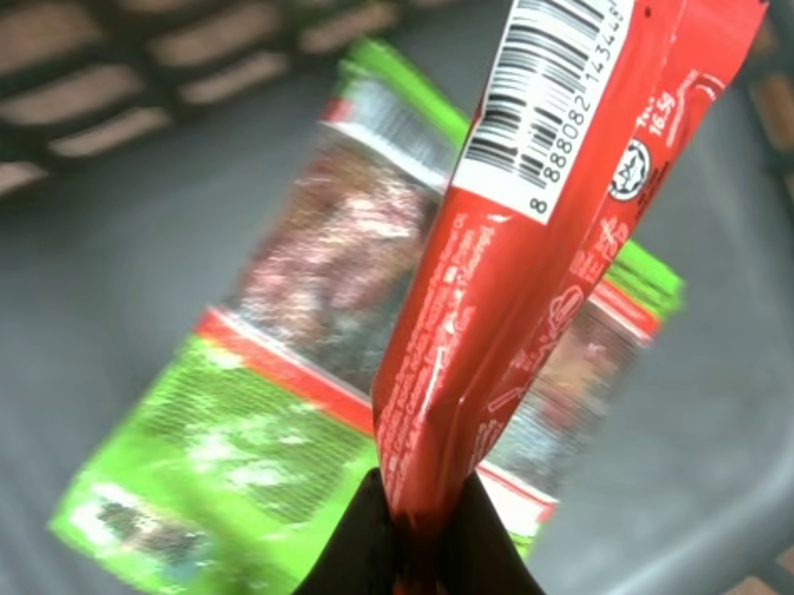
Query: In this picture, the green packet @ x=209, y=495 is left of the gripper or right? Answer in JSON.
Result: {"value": "left"}
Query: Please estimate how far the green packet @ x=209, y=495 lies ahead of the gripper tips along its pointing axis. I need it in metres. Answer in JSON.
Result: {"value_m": 0.048}
